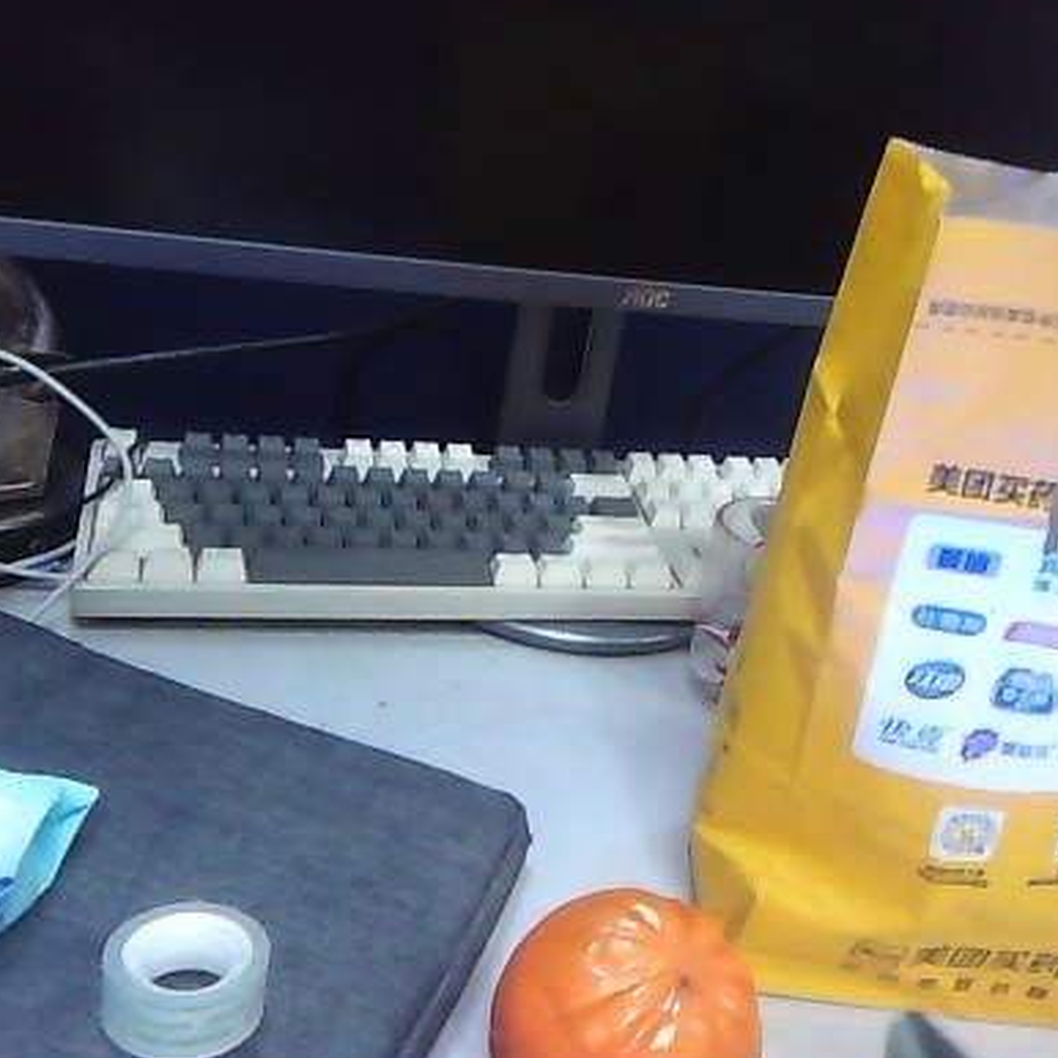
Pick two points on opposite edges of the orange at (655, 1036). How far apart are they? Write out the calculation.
Real size ~ 7.4 cm
Edges: (491, 1036), (760, 1036)
Size in the image = 760 - 491 = 269 px
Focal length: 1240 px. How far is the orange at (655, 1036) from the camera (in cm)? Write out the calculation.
Distance from the camera = focal length * real size / size in the image = 1240 * 7.4 / 269 = 34.1 cm
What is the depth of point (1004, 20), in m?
0.587
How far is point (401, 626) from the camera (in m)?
0.628
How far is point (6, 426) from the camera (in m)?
0.585
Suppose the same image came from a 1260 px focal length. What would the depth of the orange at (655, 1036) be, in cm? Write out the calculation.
Distance from the camera = focal length * real size / size in the image = 1260 * 7.4 / 269 = 34.7 cm
